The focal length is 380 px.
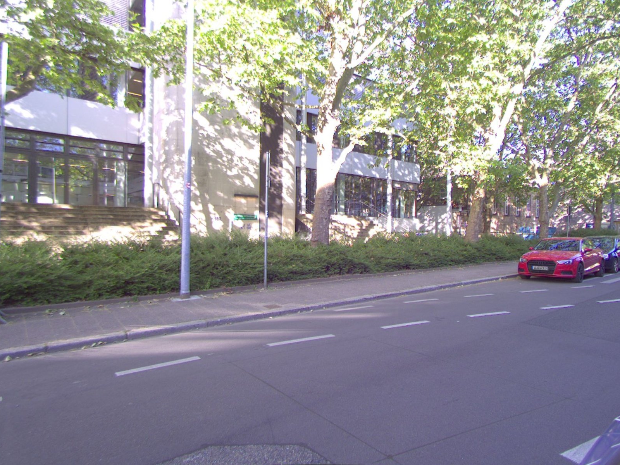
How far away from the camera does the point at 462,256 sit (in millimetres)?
15020

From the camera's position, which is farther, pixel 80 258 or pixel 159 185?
pixel 159 185

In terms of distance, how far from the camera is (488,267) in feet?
48.5

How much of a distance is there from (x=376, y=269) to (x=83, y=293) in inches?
315

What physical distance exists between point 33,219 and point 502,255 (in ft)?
60.6

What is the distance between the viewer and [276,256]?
10333 millimetres

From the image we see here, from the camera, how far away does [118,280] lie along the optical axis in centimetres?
754

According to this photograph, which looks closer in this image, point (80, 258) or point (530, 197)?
point (80, 258)

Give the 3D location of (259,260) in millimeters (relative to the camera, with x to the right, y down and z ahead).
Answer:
(-1265, 670, 9692)

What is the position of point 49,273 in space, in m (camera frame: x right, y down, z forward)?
(-4.69, 0.71, 7.03)

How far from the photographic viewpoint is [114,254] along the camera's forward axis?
8.28m

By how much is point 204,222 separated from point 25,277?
10.4 meters

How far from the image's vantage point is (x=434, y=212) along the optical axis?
4362cm

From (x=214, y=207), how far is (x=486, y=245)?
39.7 feet

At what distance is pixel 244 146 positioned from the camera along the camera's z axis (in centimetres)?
1806

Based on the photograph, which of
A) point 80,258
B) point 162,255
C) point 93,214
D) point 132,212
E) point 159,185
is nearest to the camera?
point 80,258

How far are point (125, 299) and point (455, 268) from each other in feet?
37.2

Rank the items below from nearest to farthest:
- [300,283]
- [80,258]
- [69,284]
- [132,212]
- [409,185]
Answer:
[69,284]
[80,258]
[300,283]
[132,212]
[409,185]

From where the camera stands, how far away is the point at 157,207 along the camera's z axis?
16413 mm

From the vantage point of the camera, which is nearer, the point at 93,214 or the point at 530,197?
the point at 93,214

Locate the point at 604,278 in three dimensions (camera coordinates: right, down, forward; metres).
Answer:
(9.73, 1.45, 12.52)

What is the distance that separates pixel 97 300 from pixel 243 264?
3251 mm

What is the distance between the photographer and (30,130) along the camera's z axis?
676 inches
